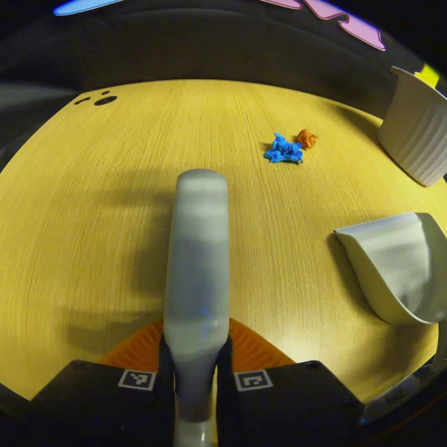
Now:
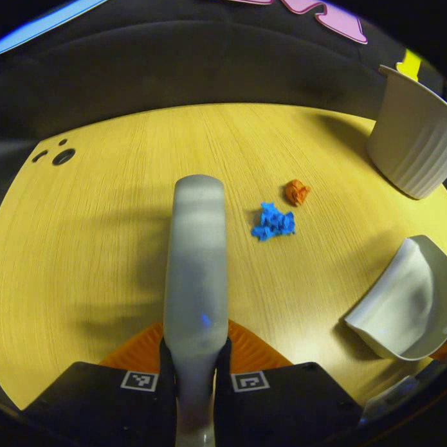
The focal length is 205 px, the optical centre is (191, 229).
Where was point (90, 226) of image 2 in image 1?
[120, 146]
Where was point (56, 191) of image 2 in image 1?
[94, 124]
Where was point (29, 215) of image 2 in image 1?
[63, 141]
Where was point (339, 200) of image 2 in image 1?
[342, 162]
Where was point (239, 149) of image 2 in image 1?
[260, 113]
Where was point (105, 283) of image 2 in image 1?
[120, 184]
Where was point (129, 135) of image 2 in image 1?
[168, 94]
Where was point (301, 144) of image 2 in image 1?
[315, 120]
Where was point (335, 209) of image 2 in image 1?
[338, 167]
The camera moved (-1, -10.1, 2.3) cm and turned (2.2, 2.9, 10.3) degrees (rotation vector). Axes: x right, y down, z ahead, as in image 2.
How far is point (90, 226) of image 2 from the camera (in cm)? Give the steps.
In image 1: (120, 146)
Lens distortion: too large to triangulate
Depth by eye ≈ 23.9 cm
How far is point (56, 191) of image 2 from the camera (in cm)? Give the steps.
In image 1: (94, 124)
Lens distortion: too large to triangulate
Depth by eye ≈ 28.0 cm
